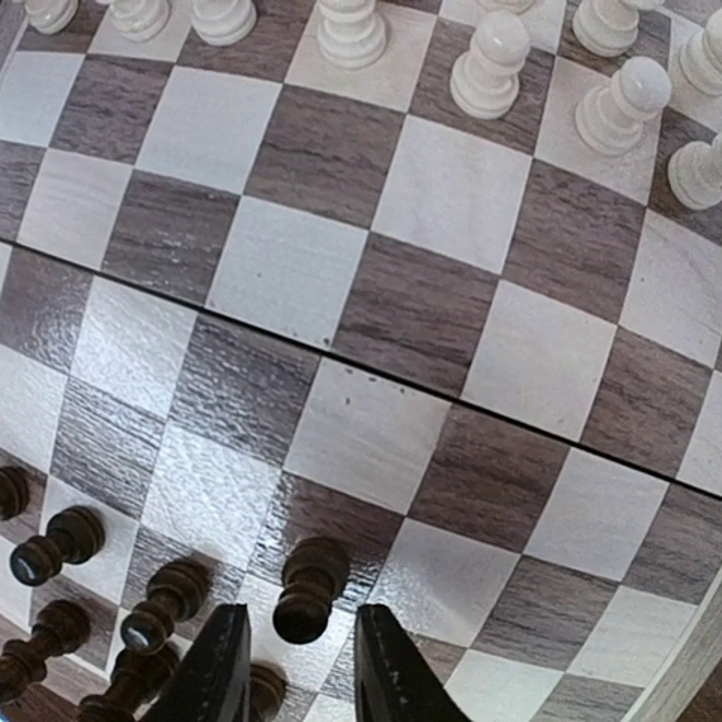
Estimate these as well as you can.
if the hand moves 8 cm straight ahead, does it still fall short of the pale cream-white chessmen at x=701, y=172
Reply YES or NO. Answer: NO
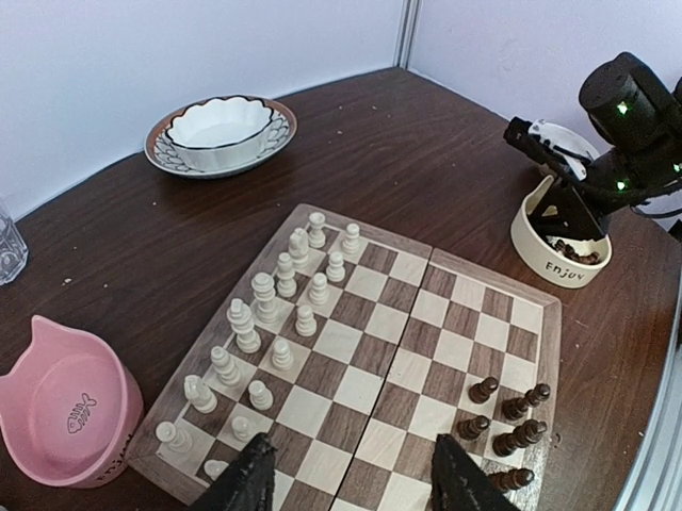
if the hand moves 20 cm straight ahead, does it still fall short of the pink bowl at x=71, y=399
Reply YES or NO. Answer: NO
